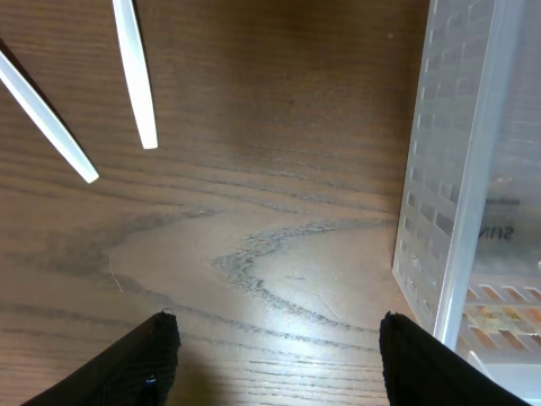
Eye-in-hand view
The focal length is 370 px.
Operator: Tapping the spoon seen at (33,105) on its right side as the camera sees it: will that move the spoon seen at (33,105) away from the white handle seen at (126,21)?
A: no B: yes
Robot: B: yes
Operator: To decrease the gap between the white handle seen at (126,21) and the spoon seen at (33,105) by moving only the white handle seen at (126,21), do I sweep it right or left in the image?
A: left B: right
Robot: A: left
